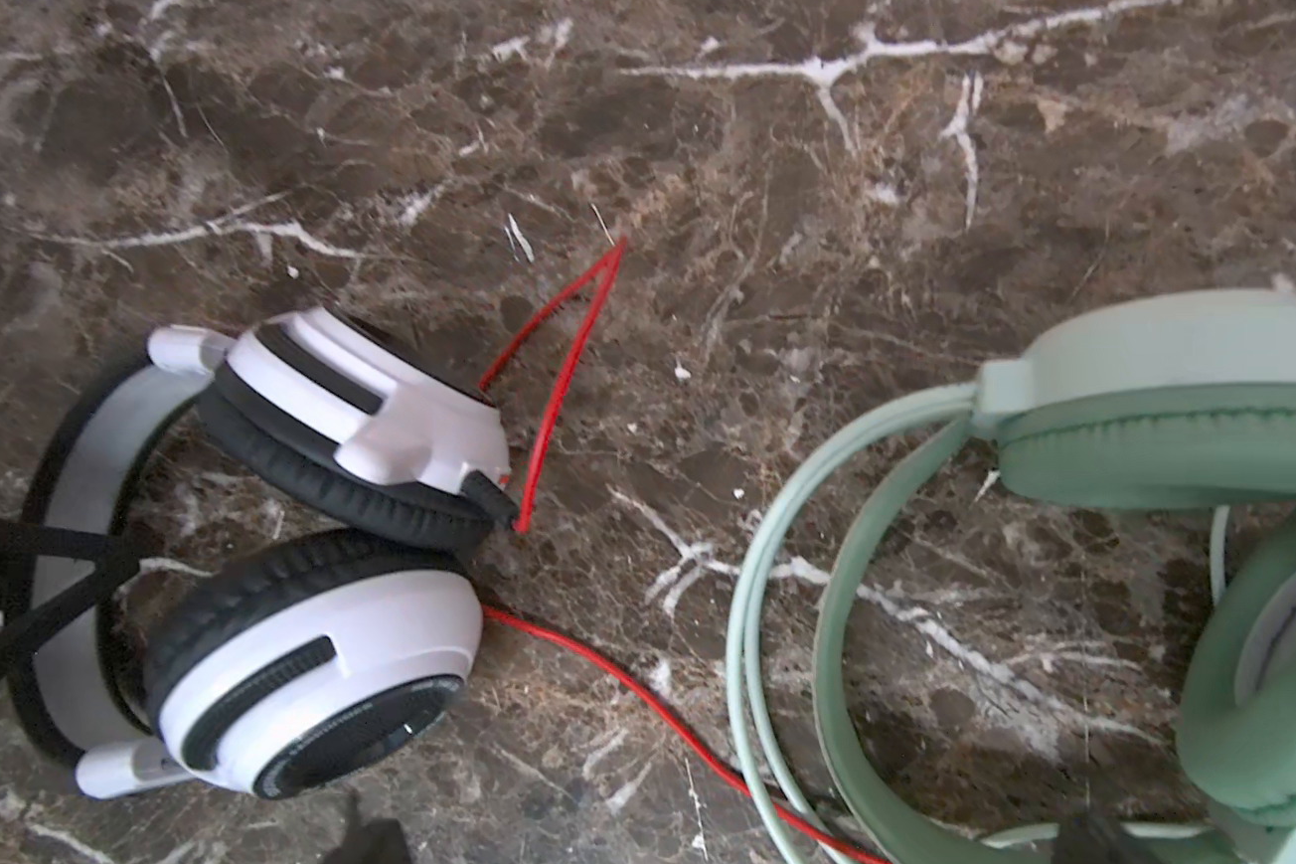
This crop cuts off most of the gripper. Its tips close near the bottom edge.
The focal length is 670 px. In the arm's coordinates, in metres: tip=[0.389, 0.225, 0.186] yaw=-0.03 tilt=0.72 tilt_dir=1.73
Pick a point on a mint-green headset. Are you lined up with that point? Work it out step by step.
Mint-green headset: pixel (1282, 552)
Spot straight below the gripper: (801, 712)
Offset right in the image ≈ 0.161 m
Offset up in the image ≈ 0.052 m
Image right, in the arm's axes = (cos(yaw), sin(yaw)) = (cos(-0.03), sin(-0.03)) = (1.000, -0.030)
Image up, in the arm's axes = (-sin(yaw), cos(yaw)) = (0.030, 1.000)
Move = offset right × image right + offset up × image up = 0.161 × (1.000, -0.030) + 0.052 × (0.030, 1.000) = (0.163, 0.047) m
New position = tip + move = (0.389, 0.225) + (0.163, 0.047) = (0.552, 0.272) m
Length of the move = √(0.163² + 0.047²) = 0.170 m
Lined up (within 0.02 m)? 0.170 ≥ 0.02, so no
